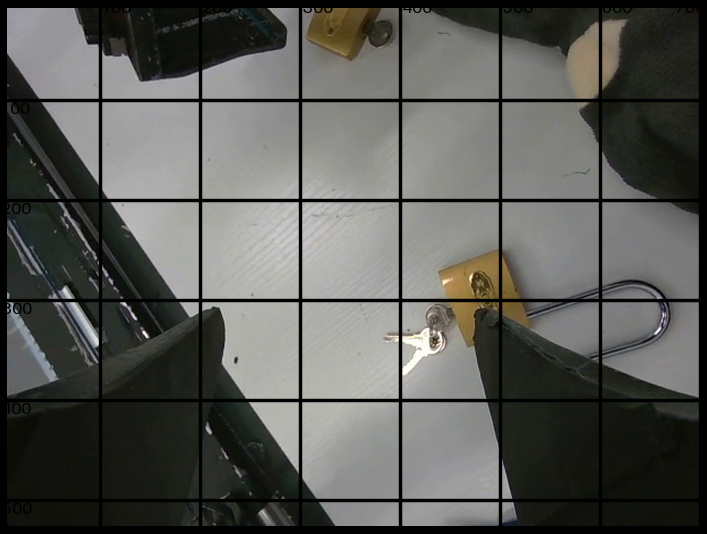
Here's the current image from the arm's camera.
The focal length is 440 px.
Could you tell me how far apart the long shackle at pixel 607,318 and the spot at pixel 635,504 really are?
25.3 centimeters
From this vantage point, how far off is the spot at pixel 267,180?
36.2 centimeters
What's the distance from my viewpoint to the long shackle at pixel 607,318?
28.9 centimeters
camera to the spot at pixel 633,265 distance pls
28.3 centimeters
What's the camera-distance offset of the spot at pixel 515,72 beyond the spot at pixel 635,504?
23.3 centimeters
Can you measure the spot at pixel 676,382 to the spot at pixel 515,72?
23.0 centimeters
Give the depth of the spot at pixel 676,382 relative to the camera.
27.8 centimeters
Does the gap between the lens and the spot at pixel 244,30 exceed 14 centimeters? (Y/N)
Y
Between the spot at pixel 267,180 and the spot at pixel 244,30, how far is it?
14.1 centimeters
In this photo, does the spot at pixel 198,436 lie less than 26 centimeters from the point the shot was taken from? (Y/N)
Y
